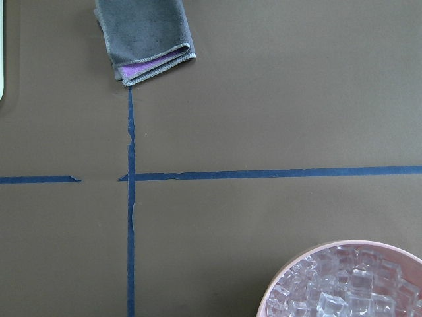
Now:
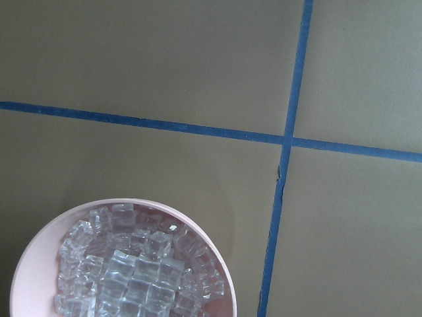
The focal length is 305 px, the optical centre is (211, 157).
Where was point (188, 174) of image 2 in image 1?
[357, 213]
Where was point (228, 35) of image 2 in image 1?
[370, 86]
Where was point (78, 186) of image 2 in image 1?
[256, 238]
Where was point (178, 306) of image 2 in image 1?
out of view
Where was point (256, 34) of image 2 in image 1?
[396, 80]
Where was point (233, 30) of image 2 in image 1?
[374, 81]
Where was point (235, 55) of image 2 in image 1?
[380, 101]
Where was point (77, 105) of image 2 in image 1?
[246, 166]
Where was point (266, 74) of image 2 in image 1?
[412, 113]
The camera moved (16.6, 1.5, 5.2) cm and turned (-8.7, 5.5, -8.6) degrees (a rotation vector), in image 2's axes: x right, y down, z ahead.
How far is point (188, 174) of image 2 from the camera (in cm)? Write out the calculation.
In image 1: (357, 213)
Lens distortion: small
Without the rotation = (357, 213) rotated by (8.7, -5.5, 8.6) degrees = (314, 183)
Shift in x = 314 - 188 = 126 px
Pixels from centre = 314 - 211 = 103 px
Depth = (focal length * move right - pixels from centre * move ahead) / shift = (305 * 16.6 - 103 * 5.2) / 126 = (5063 - 535.6) / 126 = 4527.4 / 126 = 35.9 cm
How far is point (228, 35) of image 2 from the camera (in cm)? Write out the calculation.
In image 1: (370, 86)
Lens distortion: small
Without the rotation = (370, 86) rotated by (8.7, -5.5, 8.6) degrees = (352, 63)
Shift in x = 352 - 228 = 124 px
Pixels from centre = 352 - 211 = 141 px
Depth = (focal length * move right - pixels from centre * move ahead) / shift = (305 * 16.6 - 141 * 5.2) / 124 = (5063 - 733.2) / 124 = 4329.8 / 124 = 34.9 cm
